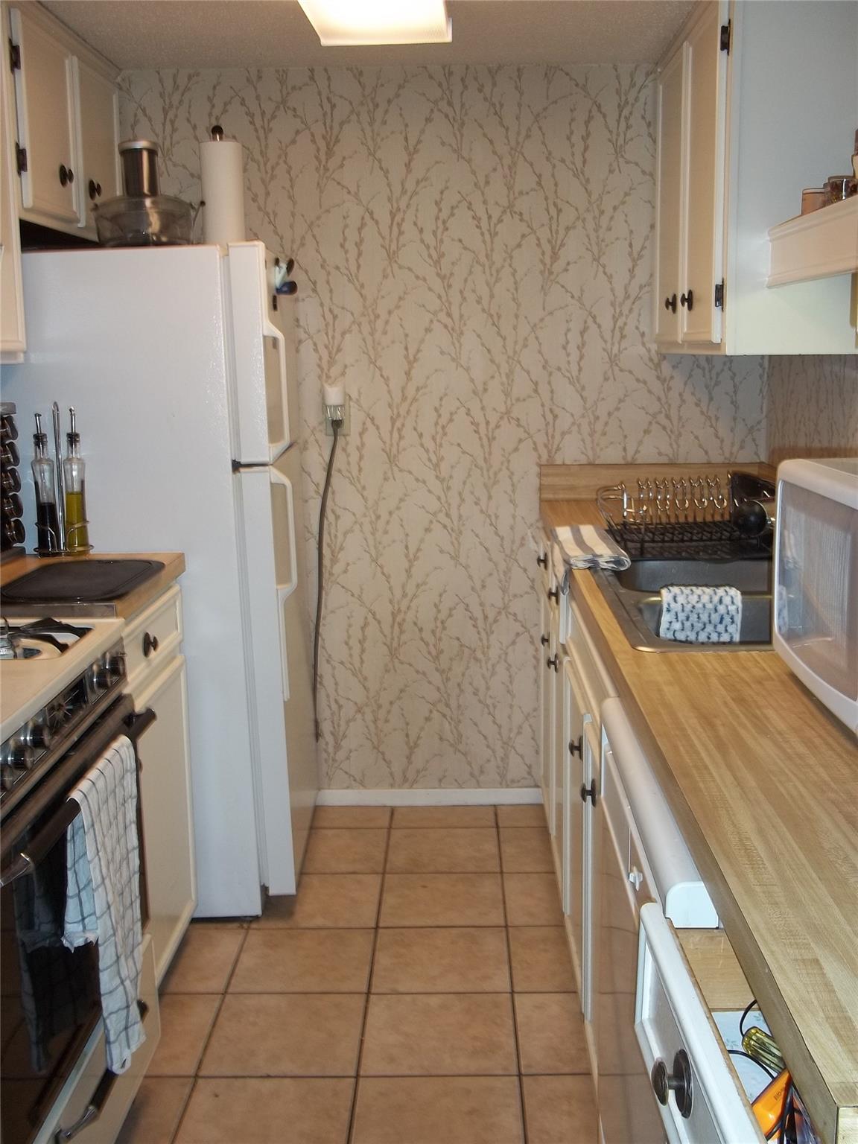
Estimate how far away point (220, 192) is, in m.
2.935
